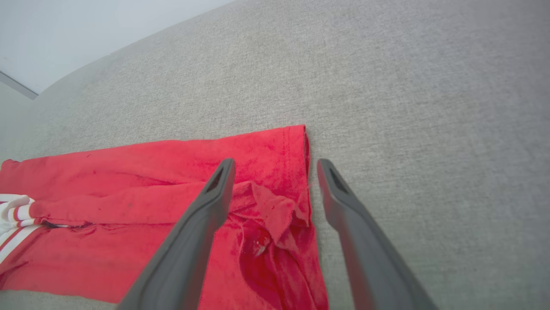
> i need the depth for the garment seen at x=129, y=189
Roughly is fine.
19 centimetres
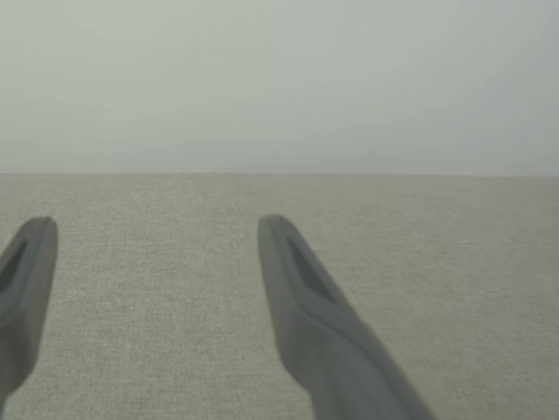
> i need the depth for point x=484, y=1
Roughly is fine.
63 centimetres
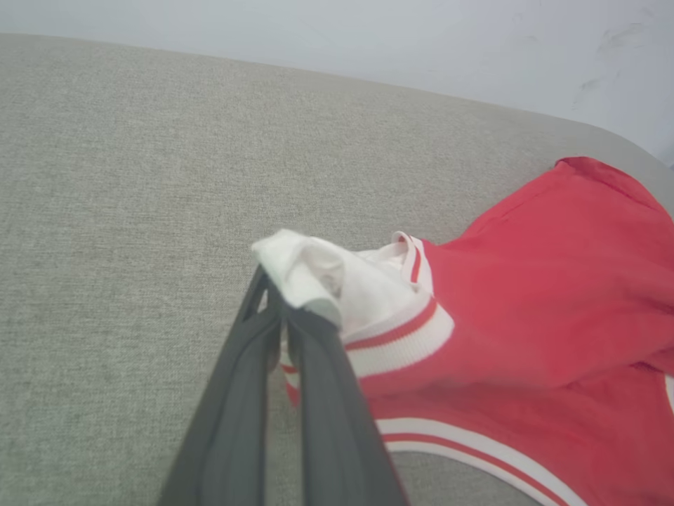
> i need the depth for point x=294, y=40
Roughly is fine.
54 centimetres
